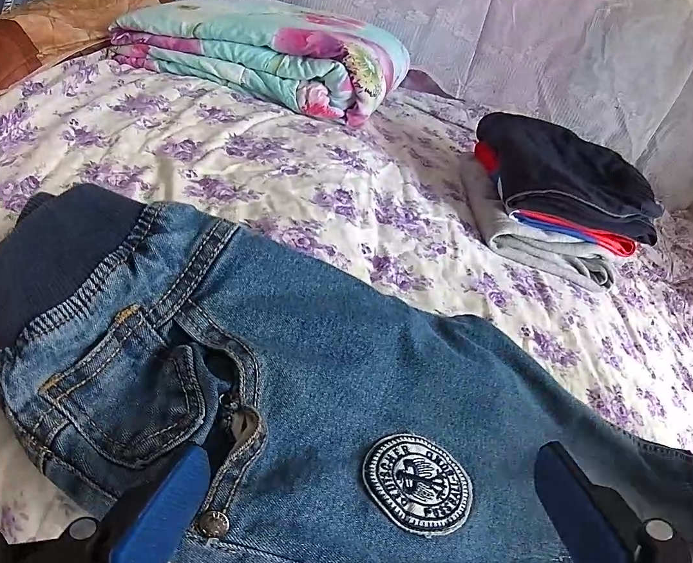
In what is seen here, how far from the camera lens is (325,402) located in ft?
0.509

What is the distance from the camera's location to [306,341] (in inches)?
6.41

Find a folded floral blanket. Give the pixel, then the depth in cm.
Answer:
(270, 56), 47.9 cm

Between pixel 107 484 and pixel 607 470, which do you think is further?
pixel 607 470

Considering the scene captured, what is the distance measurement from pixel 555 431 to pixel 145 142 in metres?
0.402

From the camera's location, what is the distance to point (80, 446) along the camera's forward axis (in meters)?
0.098

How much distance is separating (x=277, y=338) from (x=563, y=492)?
118 millimetres

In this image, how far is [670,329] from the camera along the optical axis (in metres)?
0.507

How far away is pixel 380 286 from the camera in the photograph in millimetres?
289

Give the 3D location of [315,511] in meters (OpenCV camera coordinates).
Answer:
(-0.012, 0.081, 0.123)

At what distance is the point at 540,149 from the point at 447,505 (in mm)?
449

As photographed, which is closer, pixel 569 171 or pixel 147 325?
pixel 147 325

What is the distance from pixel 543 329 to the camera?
337mm

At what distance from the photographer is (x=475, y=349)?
21.5 cm

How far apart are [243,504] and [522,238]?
415 millimetres

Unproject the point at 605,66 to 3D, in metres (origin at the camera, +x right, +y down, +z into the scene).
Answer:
(0.560, -0.512, 0.656)

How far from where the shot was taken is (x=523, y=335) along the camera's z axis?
31.5cm

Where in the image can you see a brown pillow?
[6,49]

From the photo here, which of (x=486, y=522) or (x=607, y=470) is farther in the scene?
(x=607, y=470)

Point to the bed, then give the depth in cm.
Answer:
(245, 185), 31.6 cm
